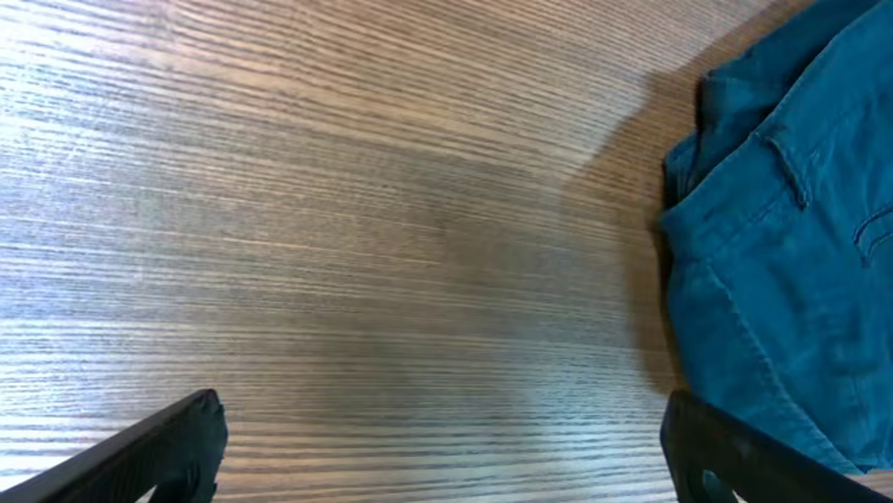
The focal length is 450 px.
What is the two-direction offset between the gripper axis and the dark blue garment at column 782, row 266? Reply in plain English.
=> The alignment correction needed for the dark blue garment at column 782, row 266 in gripper coordinates is 19.9 centimetres to the right and 5.2 centimetres down.
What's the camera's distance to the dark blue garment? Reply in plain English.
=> I'd estimate 26.6 centimetres.
